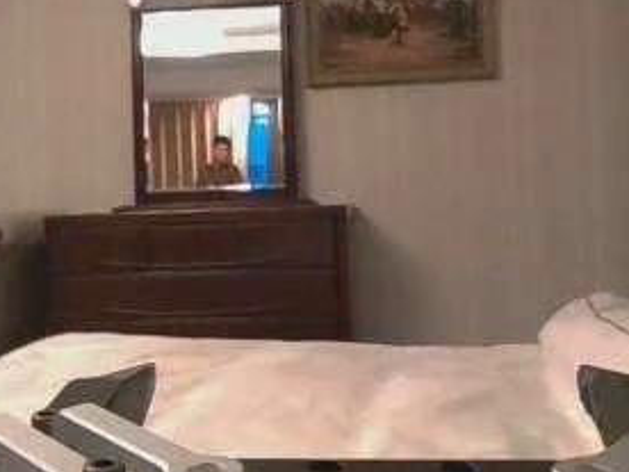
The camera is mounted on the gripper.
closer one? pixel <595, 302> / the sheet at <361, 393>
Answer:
the sheet at <361, 393>
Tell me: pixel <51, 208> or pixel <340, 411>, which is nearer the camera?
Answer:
pixel <340, 411>
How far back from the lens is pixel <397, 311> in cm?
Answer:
about 357 cm
